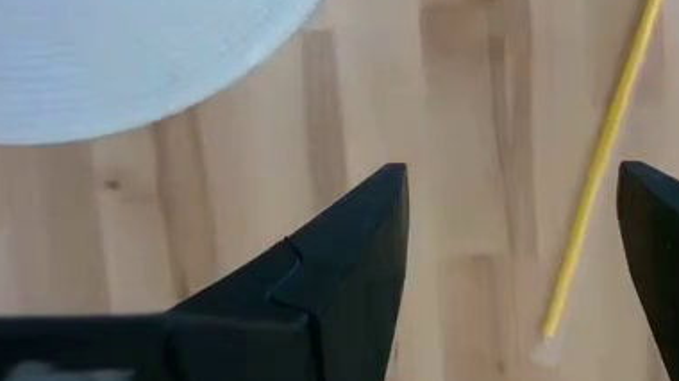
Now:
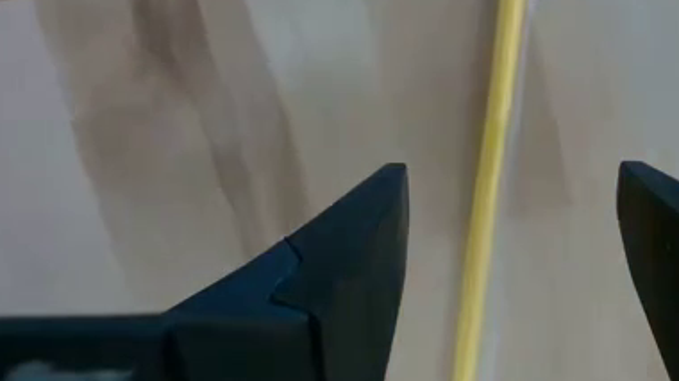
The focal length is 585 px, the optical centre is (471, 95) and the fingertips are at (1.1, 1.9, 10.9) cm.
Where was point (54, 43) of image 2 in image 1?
out of view
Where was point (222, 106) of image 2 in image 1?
[500, 15]
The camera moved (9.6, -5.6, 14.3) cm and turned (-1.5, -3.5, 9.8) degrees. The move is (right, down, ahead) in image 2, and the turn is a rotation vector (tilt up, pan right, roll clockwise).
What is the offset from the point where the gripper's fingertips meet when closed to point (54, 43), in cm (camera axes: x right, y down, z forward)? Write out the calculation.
Match in image 1: out of view, so can't triangulate
Estimated depth ≈ 15.9 cm
Right of the camera ≈ -11.5 cm
Down from the camera ≈ -1.4 cm
From the fingertips = (right, down, depth) - fingertips = (-11.5, -1.4, 15.9) - (1.1, 1.9, 10.9) = (-12.6, -3.3, 5.0) cm
Between the fingers? no
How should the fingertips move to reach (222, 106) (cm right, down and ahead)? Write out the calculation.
Match in image 1: (500, 15)
Lens distortion: small
With the camera's turn undone = (500, 15) rotated by (1.5, 3.5, -9.8) degrees = (520, -8)
Shift in x = 520 - 222 = 298 px
Pixels from centre = 520 - 471 = 49 px
Depth = (focal length × move right - pixels from centre × move ahead) / shift = (585 × 9.6 - 49 × 14.3) / 298 = (5616 - 700.7) / 298 = 4915.3 / 298 = 16.5 cm
Right of the camera = (x - centre x) × depth / focal length = (222 - 471) × 16.5 / 585 = -7.0 cm
Down from the camera = (y - centre y) × depth / focal length = (106 - 95) × 16.5 / 585 = 0.3 cm
From the fingertips = (right, down, depth) - fingertips = (-7.0, 0.3, 16.5) - (1.1, 1.9, 10.9) = (-8.1, -1.6, 5.6) cm
Between the fingers? no
